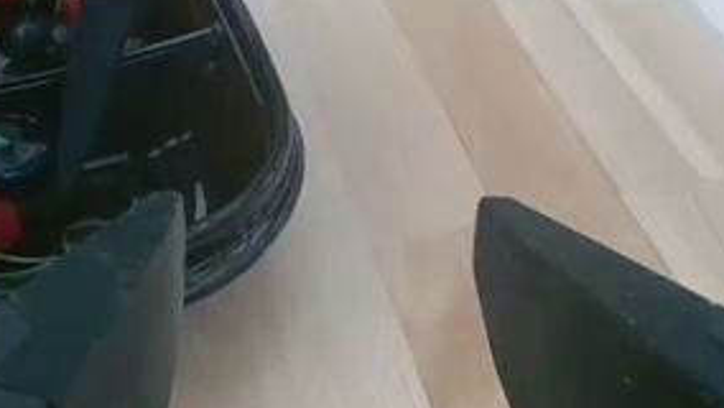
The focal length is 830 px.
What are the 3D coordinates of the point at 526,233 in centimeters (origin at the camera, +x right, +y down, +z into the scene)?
(1.9, 0.3, 10.6)

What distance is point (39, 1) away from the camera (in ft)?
0.988

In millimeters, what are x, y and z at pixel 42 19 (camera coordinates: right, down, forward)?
(-121, -69, 299)

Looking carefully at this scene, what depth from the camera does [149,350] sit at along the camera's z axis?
0.089 metres

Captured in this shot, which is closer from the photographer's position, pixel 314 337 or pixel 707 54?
pixel 314 337

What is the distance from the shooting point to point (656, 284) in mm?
93

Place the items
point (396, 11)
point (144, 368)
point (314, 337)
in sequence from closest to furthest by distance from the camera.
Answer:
point (144, 368) → point (314, 337) → point (396, 11)

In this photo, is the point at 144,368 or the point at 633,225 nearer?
the point at 144,368

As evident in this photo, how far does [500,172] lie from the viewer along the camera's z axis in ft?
1.002

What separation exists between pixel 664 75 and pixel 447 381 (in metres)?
0.180

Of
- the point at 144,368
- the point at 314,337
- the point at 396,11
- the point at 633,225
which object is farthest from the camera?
the point at 396,11

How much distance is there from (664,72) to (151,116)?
0.698 ft

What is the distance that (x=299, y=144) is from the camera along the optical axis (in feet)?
0.786

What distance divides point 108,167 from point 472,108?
0.459ft

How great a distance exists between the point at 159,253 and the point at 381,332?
6.48 inches

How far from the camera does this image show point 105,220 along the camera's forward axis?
25.9 cm

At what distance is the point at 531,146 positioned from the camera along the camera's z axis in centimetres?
31.6

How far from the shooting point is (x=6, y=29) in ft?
0.973

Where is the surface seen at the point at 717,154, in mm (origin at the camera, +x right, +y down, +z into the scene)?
(130, -19, 329)

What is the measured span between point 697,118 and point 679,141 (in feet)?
0.060

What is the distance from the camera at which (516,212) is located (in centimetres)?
11.4
